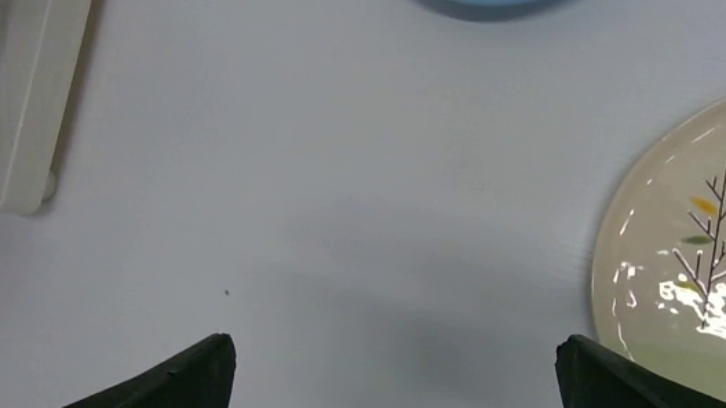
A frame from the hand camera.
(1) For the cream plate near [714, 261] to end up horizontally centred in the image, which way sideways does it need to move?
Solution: left
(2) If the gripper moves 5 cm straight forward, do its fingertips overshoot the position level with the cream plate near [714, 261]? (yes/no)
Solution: no
